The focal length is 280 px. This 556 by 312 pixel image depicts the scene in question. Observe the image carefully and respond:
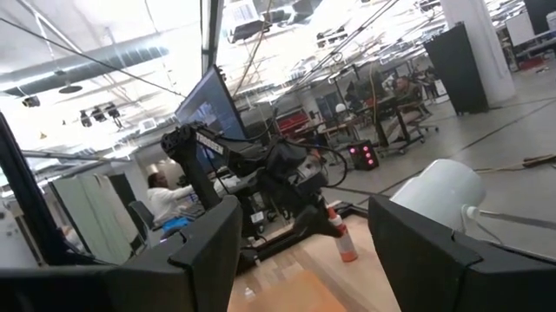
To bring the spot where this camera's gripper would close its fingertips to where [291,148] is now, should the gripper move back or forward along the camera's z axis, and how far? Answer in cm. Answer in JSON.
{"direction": "forward", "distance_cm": 43.9}

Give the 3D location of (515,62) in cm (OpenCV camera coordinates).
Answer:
(392.0, -158.1, 462.6)

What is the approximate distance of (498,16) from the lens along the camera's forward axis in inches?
179.77

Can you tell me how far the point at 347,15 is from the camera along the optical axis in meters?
5.03

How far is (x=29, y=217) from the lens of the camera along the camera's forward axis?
2.045 ft

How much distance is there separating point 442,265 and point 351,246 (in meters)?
0.56

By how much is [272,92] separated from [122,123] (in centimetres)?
259.5

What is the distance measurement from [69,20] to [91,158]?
2.19 meters

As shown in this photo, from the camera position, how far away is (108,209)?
15.230 feet

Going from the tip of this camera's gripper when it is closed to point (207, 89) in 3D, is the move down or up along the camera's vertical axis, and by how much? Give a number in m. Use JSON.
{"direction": "up", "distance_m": 0.336}

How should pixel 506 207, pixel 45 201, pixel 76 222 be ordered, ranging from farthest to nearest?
pixel 76 222 > pixel 506 207 > pixel 45 201

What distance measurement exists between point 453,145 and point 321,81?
7.783ft

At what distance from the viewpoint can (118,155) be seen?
15.498ft

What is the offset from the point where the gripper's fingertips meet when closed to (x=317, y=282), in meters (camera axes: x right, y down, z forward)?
(0.055, 0.196, 0.371)

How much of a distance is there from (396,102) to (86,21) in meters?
4.71

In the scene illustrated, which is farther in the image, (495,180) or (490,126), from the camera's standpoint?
(490,126)

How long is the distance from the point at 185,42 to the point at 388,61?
11.498 ft

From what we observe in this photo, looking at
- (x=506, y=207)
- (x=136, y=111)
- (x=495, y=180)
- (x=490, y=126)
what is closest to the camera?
(x=506, y=207)

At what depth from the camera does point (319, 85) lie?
512.2cm

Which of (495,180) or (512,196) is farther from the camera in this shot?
(495,180)

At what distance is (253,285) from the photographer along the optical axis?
0.64 meters

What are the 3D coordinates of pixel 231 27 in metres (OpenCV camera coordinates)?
(-0.687, -1.893, 4.059)

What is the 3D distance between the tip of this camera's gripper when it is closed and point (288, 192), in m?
0.47

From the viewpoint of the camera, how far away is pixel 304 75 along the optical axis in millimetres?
5094

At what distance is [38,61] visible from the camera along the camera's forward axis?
135.10 inches

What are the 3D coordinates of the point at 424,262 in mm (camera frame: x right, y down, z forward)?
(37, 27, 72)

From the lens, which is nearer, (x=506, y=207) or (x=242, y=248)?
(x=242, y=248)
